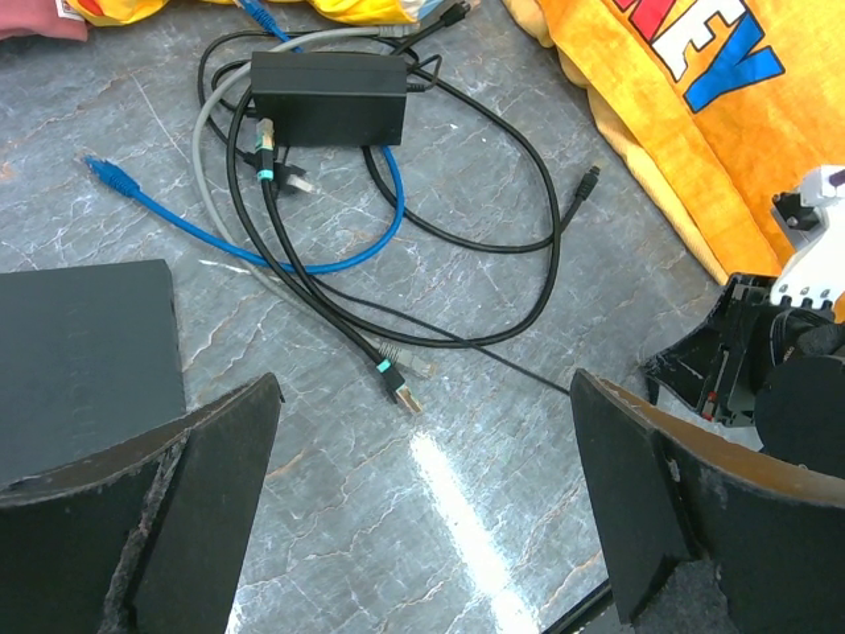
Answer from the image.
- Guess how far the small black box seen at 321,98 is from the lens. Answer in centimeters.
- 35.0 centimeters.
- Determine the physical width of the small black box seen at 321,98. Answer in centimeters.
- 6.3 centimeters.
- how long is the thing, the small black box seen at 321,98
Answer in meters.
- 0.102 meters.
